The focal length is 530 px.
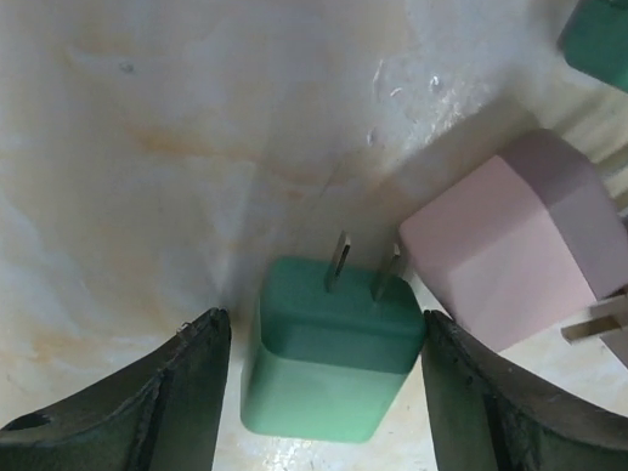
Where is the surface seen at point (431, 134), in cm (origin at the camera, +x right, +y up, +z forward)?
(2.9, 2.5, 13.0)

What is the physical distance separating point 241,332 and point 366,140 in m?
0.068

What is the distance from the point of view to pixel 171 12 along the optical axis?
112mm

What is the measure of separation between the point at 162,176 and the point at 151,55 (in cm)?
2.8

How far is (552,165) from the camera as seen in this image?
11.7cm

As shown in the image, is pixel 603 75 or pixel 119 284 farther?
pixel 119 284

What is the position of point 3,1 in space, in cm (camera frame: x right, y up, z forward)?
(-6.3, 4.7, 10.8)

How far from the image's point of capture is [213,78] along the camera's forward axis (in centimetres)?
11.9

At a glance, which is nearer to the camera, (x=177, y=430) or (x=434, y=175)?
(x=177, y=430)

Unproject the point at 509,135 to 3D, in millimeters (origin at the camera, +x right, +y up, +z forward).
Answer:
(49, 25, 132)

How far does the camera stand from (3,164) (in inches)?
4.91

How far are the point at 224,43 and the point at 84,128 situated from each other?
3.8 centimetres

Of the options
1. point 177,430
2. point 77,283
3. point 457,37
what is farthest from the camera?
point 77,283

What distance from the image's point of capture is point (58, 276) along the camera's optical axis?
0.463 feet

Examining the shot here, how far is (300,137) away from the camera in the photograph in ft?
0.420

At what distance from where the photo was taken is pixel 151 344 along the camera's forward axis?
0.155 meters

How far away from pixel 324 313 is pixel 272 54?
0.061 meters

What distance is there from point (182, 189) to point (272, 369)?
50mm

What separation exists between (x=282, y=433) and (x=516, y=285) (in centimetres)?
7.4

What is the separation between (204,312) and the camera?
0.151 meters

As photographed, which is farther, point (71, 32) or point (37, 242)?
point (37, 242)

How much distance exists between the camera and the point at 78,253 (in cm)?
13.8

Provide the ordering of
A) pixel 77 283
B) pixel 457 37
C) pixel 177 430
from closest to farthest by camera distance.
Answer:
pixel 177 430, pixel 457 37, pixel 77 283
